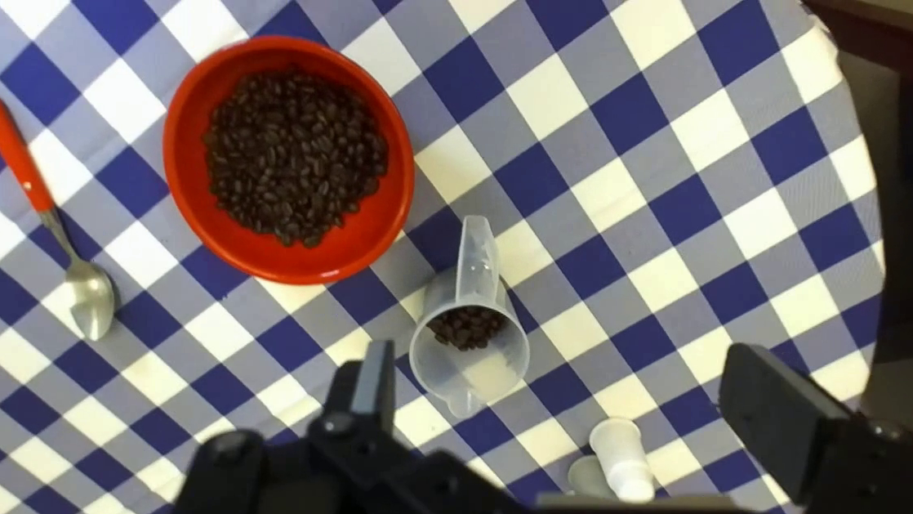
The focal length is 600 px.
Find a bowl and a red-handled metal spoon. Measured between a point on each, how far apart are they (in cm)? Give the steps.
Bowl: at (354, 246), depth: about 43.4 cm
Red-handled metal spoon: at (92, 309), depth: about 47.9 cm
Offset in the image plane: about 22.0 cm
Depth offset = 47.9 - 43.4 = 4.5 cm
Total distance = sqrt(offset in the image plane^2 + depth offset^2) = sqrt(22.0^2 + 4.5^2) = 22.5 cm
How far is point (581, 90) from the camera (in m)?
0.414
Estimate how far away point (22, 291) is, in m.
0.496
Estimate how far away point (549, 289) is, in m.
0.483
